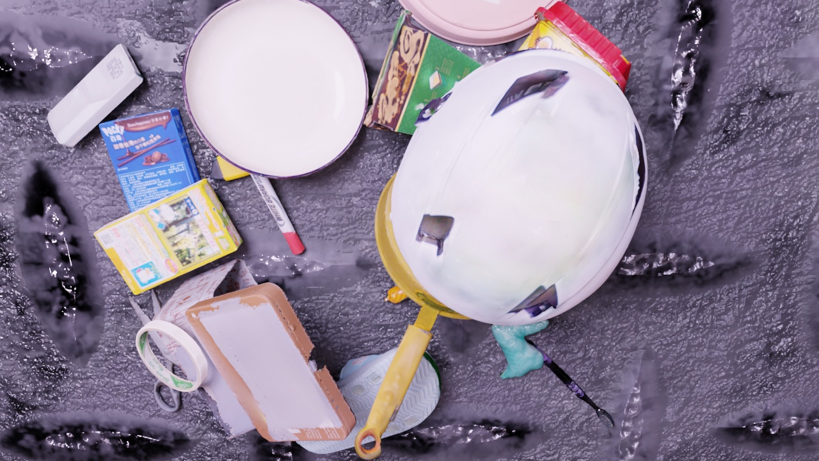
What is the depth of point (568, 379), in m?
0.79
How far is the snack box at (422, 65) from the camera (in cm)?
61.1
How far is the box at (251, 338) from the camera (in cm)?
65.2
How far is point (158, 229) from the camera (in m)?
0.66
